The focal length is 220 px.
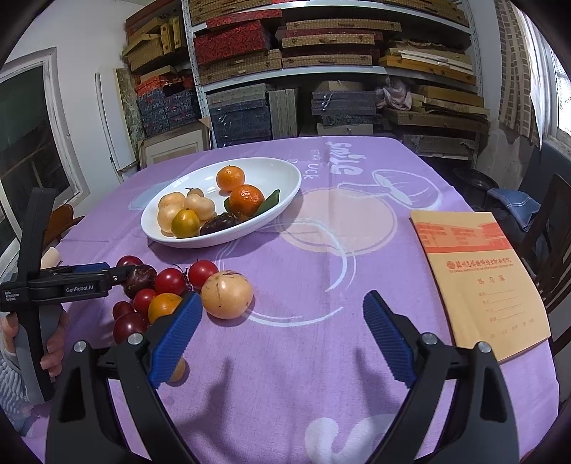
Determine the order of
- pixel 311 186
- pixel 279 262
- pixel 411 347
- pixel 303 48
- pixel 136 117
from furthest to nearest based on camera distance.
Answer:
1. pixel 136 117
2. pixel 303 48
3. pixel 311 186
4. pixel 279 262
5. pixel 411 347

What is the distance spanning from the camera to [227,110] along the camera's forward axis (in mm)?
1245

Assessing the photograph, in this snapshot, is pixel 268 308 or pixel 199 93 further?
pixel 199 93

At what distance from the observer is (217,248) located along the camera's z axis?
0.262 metres

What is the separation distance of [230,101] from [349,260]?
1393mm

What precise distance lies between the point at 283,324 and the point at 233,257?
0.345 ft

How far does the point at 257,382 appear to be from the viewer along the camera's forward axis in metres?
0.135

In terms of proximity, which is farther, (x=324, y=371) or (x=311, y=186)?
(x=311, y=186)

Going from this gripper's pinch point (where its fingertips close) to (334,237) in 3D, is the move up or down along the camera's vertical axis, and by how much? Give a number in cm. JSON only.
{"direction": "up", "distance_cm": 3.5}

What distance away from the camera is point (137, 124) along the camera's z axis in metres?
1.322

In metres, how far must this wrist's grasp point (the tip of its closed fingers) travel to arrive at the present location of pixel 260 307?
0.069

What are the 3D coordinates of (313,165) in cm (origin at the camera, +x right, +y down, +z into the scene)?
(6.8, -14.8, 44.1)

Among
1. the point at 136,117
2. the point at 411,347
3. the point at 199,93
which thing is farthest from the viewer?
the point at 136,117

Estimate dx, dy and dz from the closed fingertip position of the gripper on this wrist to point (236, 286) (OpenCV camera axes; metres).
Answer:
(-0.038, 0.005, 0.045)

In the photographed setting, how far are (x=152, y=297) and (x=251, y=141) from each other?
137.2 cm

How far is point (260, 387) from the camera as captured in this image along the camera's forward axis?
131 mm

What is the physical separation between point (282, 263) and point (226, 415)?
158 millimetres

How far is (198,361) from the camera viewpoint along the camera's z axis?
150mm

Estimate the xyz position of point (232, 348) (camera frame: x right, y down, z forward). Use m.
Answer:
(-0.040, 0.092, 0.159)

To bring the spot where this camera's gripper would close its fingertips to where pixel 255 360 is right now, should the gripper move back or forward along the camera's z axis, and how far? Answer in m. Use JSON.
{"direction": "forward", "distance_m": 0.020}

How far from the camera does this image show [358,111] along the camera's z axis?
3.684 feet

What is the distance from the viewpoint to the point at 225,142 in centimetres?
138.4

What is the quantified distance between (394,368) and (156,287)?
21.0 centimetres

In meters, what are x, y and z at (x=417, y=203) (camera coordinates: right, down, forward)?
(0.208, -0.050, 0.288)

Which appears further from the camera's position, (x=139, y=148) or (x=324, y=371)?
(x=139, y=148)

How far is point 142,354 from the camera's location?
0.063m

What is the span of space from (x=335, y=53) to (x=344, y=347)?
4.693 feet
